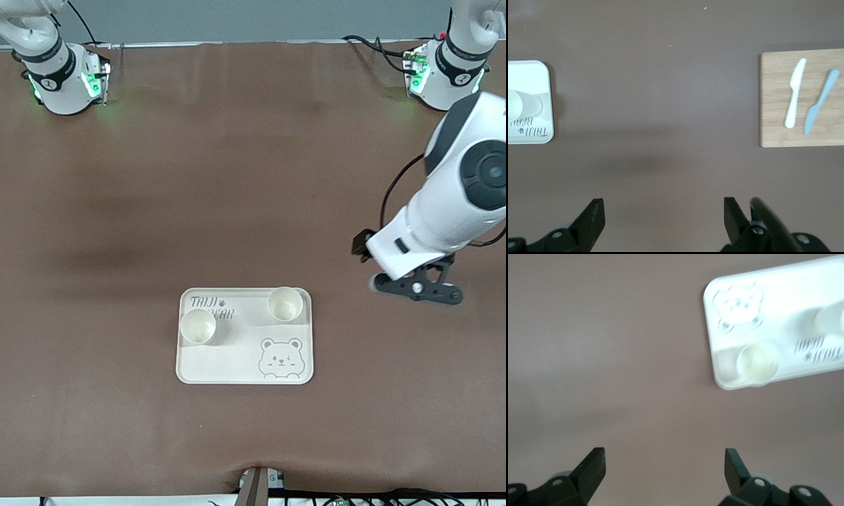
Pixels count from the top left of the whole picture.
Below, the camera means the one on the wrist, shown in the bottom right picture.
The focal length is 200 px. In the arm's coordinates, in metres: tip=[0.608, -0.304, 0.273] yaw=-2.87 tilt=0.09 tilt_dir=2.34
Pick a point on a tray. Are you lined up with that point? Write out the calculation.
Tray: at (786, 302)
Spot straight below the gripper: (666, 389)
Offset right in the image: about 0.248 m
Offset up in the image: about 0.176 m
Image right, in the arm's axes = (cos(yaw), sin(yaw)) = (cos(-2.87), sin(-2.87)) = (-0.963, -0.268)
Image up, in the arm's axes = (-sin(yaw), cos(yaw)) = (0.268, -0.963)
Move = offset right * image right + offset up * image up = 0.248 * (-0.963, -0.268) + 0.176 * (0.268, -0.963) = (-0.192, -0.236) m
New position = tip + move = (0.608, -0.304) + (-0.192, -0.236) = (0.416, -0.540) m
Distance to move = sqrt((-0.192)^2 + (-0.236)^2) = 0.304 m
Lined up (within 0.02 m)? 0.304 >= 0.02, so no
